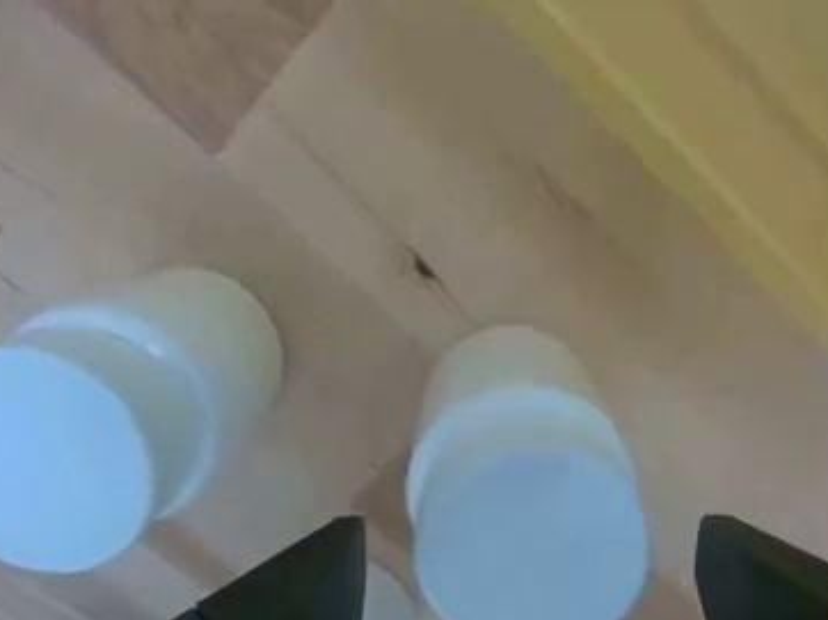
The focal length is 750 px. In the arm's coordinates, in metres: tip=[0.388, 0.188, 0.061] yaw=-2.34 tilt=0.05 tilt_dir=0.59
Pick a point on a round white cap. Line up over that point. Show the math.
Round white cap: at (30, 449)
Spot straight below the gripper: (536, 544)
Error right in the picture ≈ -0.072 m
Error up in the picture ≈ 0.015 m
Picture right, in the arm's axes = (cos(yaw), sin(yaw)) = (cos(-2.34), sin(-2.34)) = (-0.696, -0.718)
Picture up, in the arm's axes = (-sin(yaw), cos(yaw)) = (0.718, -0.696)
Move = error right · picture right + error up · picture up = -0.072 · (-0.696, -0.718) + 0.015 · (0.718, -0.696) = (0.061, 0.041) m
New position = tip + move = (0.388, 0.188) + (0.061, 0.041) = (0.449, 0.229) m
Length of the move = √(0.061² + 0.041²) = 0.073 m
Lined up before the move (within 0.02 m)? 0.073 ≥ 0.02, so no
